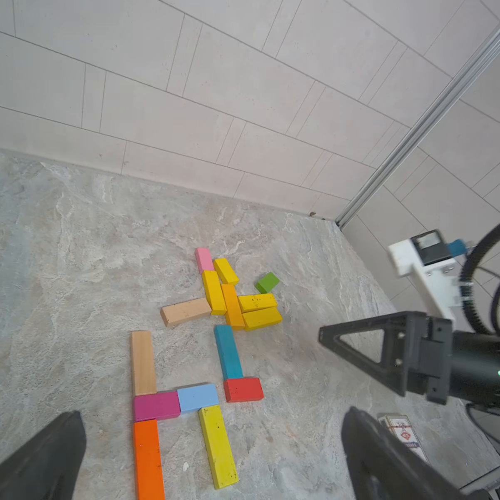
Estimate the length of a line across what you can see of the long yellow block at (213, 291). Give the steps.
Actual size ≈ 8.9 cm
Edge pixels: (208, 270), (219, 315)
Size in the image = √((219 − 208)² + (315 − 270)²) = 46 px
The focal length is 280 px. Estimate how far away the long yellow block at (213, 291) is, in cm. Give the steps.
Distance = focal length × actual size / size in the image = 280 × 8.9 / 46 = 54.2 cm
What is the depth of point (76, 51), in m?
0.490
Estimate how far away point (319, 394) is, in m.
0.479
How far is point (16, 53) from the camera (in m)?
0.472
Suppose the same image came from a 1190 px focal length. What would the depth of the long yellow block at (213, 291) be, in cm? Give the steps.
Distance = focal length × actual size / size in the image = 1190 × 8.9 / 46 = 230.2 cm
